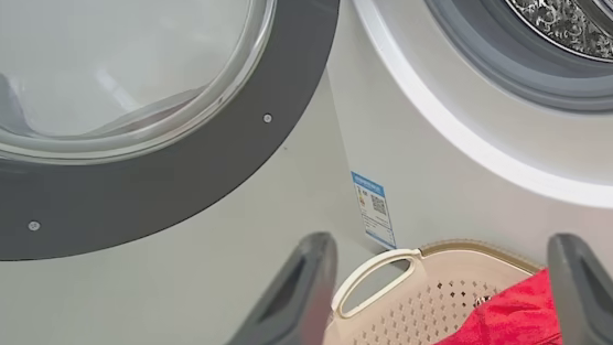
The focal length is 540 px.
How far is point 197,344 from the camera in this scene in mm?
723

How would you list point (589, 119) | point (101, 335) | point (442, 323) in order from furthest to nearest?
point (101, 335)
point (442, 323)
point (589, 119)

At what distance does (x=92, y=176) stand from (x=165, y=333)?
0.397 m

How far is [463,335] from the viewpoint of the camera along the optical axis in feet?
1.534

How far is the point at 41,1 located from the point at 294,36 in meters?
0.185

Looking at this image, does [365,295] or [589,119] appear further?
[365,295]

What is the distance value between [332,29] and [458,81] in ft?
0.419

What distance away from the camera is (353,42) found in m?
0.588

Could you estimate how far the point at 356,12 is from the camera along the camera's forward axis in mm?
559

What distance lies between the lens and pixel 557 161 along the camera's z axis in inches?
17.60

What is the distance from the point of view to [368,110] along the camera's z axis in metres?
0.625

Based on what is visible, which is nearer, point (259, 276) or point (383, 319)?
point (383, 319)

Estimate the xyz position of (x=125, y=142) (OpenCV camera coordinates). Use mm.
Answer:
(-131, -21, 433)

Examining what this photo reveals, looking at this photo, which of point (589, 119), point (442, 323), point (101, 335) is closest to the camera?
point (589, 119)

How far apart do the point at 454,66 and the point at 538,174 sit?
13.0cm

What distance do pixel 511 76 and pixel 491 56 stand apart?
2.5 cm

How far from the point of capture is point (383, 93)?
587mm

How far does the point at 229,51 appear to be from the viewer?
455 mm

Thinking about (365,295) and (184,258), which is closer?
(365,295)

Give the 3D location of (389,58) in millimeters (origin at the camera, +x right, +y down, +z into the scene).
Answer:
(84, -117, 557)

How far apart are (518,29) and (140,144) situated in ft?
1.088

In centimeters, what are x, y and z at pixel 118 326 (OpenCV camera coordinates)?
(-25.3, 21.2, 79.0)

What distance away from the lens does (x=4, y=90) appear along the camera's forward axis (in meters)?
0.399
